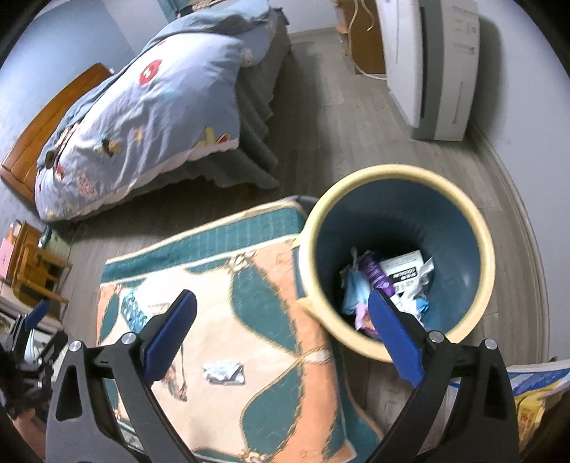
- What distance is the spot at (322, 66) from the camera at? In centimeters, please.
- roughly 111.9 centimeters
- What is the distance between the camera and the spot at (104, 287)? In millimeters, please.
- roughly 397 millimeters
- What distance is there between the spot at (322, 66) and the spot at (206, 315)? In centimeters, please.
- roughly 152.0 centimeters
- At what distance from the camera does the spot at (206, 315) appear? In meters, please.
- roughly 0.294 meters
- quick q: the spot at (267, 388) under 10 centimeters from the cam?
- no
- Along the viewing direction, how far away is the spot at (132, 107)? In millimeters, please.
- roughly 375 millimeters
